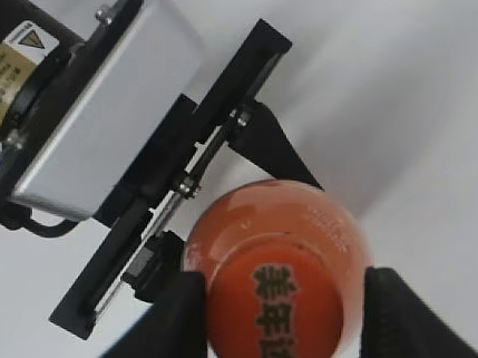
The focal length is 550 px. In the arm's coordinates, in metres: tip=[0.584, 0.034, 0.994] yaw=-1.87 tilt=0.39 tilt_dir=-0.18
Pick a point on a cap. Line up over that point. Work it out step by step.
Cap: pixel (280, 319)
Going straight down, the gripper lands at: (287, 312)
Gap right in the image ≈ -0.001 m
Gap up in the image ≈ 0.000 m
Image right, in the arm's axes = (cos(yaw), sin(yaw)) = (cos(-1.87), sin(-1.87)) = (-0.295, -0.956)
Image up, in the arm's axes = (-sin(yaw), cos(yaw)) = (0.956, -0.295)
Move = gap right · image right + gap up · image up = -0.001 · (-0.295, -0.956) + 0.000 · (0.956, -0.295) = (0.000, 0.001) m
New position = tip + move = (0.584, 0.034) + (0.000, 0.001) = (0.584, 0.035) m
Length of the move = √(0.000² + 0.001²) = 0.001 m
Lined up already (within 0.02 m)? 0.001 < 0.02, so yes
